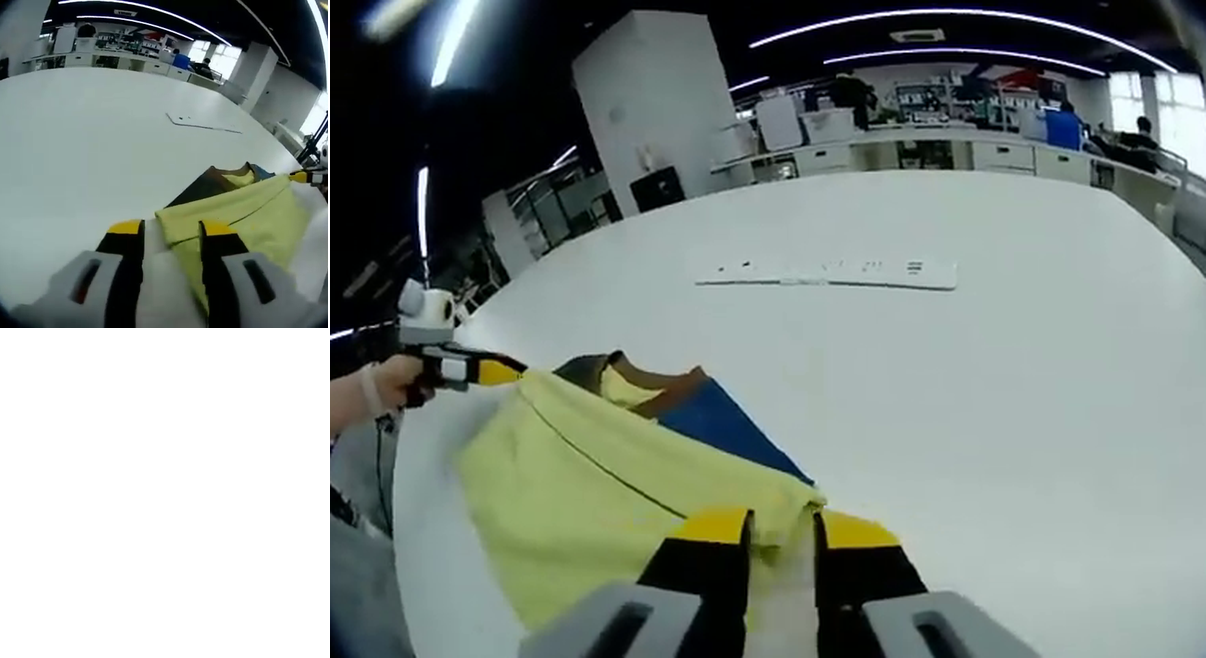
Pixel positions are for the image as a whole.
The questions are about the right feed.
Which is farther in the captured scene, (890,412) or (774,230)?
(774,230)

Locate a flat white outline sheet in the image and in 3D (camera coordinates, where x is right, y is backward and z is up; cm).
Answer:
(824,272), at (5.8, -34.0, 5.9)

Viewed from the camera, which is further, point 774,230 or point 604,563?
point 774,230

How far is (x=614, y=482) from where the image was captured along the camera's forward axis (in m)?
0.173

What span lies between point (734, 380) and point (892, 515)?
0.144 m

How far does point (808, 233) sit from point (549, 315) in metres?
0.476

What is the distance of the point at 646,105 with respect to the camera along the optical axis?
7.218 feet

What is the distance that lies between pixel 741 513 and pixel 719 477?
0.186 feet

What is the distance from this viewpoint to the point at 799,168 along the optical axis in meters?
2.091

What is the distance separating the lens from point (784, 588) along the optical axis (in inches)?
4.34

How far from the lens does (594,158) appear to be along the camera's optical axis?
8.960 ft

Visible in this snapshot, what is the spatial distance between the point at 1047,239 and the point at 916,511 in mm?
385

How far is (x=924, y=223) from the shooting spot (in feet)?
1.308

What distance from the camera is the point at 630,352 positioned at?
0.317 m

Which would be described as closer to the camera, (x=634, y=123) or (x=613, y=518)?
(x=613, y=518)

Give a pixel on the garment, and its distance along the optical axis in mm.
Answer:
[570, 488], 178 mm

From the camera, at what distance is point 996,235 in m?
0.327

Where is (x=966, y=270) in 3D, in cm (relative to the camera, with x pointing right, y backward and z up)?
(19.0, -27.8, 5.9)

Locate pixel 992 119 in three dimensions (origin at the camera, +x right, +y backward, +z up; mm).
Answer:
(3360, -3521, 3294)
